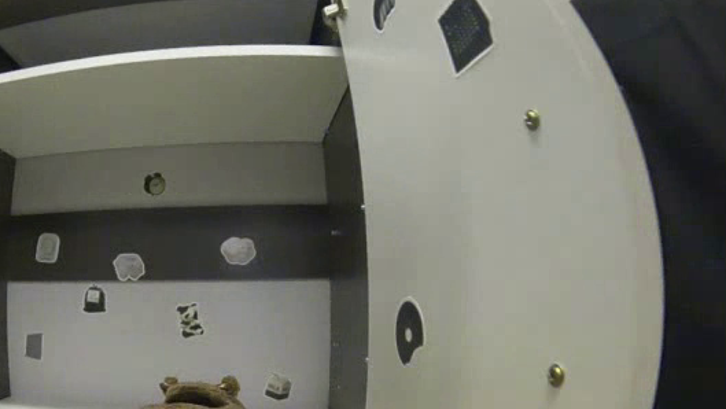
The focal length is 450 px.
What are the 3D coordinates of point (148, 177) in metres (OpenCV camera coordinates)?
(-0.332, -0.056, 0.638)

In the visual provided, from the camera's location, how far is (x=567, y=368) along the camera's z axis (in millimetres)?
130

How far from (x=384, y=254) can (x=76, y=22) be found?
1.884 feet

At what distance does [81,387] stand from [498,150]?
67.0 centimetres

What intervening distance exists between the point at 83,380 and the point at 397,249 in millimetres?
555

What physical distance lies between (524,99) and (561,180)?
0.040 meters

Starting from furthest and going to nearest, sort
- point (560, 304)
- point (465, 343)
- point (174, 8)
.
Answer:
point (174, 8)
point (465, 343)
point (560, 304)

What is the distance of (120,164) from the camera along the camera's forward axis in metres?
0.632

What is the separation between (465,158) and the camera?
0.214m

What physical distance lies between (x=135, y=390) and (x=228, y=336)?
17.6cm

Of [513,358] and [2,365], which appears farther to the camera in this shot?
[2,365]

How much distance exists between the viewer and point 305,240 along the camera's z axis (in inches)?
26.27

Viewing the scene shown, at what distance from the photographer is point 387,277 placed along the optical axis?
1.048 ft

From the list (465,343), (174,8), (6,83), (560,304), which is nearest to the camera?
(560,304)

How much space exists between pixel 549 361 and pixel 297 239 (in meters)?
0.552

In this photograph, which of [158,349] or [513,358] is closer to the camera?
[513,358]

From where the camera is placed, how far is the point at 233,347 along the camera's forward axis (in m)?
0.595

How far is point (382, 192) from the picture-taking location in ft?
1.099

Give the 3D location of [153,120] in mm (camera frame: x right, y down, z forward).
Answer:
(-280, -143, 556)

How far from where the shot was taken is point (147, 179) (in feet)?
2.087

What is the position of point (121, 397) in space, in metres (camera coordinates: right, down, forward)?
(-0.348, 0.329, 0.525)

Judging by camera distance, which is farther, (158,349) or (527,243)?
(158,349)

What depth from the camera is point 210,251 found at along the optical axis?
628 millimetres
